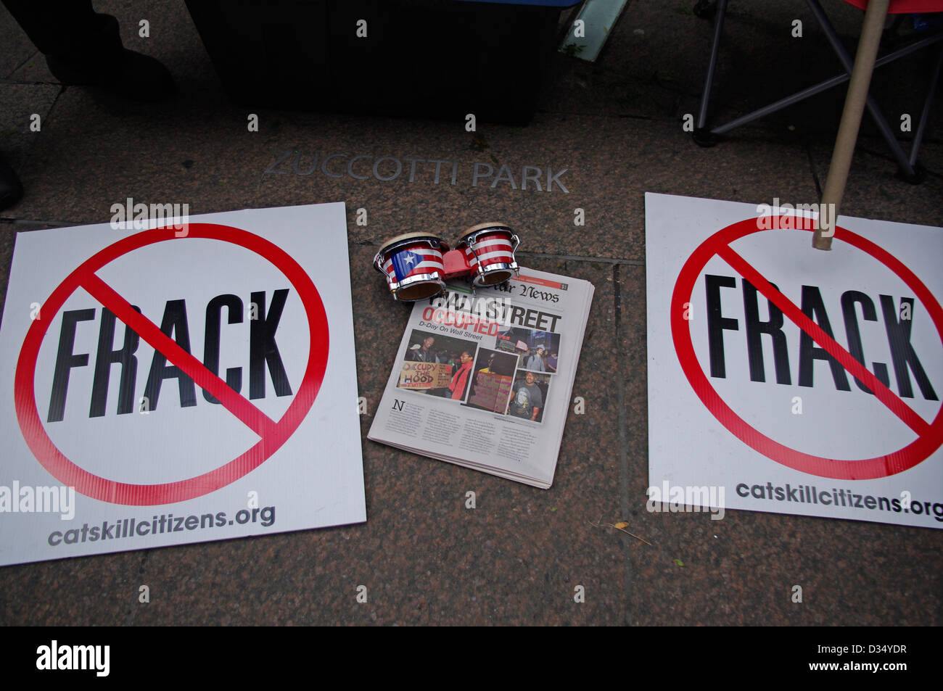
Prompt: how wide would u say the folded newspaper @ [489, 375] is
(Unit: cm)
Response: 32.7

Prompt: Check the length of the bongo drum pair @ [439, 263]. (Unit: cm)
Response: 22.7

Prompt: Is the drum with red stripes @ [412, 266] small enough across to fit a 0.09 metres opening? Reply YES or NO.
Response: NO

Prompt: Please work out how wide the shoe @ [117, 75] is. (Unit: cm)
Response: 8.8

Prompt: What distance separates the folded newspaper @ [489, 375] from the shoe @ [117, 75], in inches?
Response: 36.6

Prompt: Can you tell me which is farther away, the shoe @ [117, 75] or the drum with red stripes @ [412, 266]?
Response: shoe

